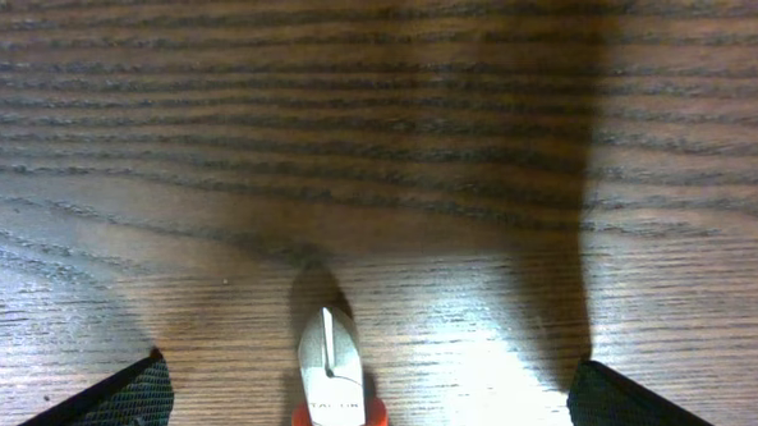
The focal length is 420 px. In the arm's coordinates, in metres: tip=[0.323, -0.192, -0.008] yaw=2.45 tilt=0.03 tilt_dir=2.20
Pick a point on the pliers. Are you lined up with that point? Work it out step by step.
Pliers: pixel (338, 421)
Going straight down, the gripper lands at: (368, 381)
Error right in the image ≈ -0.007 m
Error up in the image ≈ -0.004 m
Image right, in the arm's axes = (cos(yaw), sin(yaw)) = (cos(2.45), sin(2.45)) = (-0.770, 0.638)
Image up, in the arm's axes = (-sin(yaw), cos(yaw)) = (-0.638, -0.770)
Move = error right · image right + error up · image up = -0.007 · (-0.770, 0.638) + (-0.004) · (-0.638, -0.770) = (0.008, -0.001) m
New position = tip + move = (0.323, -0.192) + (0.008, -0.001) = (0.331, -0.193) m
Length of the move = √(0.008² + (-0.001)²) = 0.008 m
Lined up (within 0.02 m)? 0.008 < 0.02, so yes
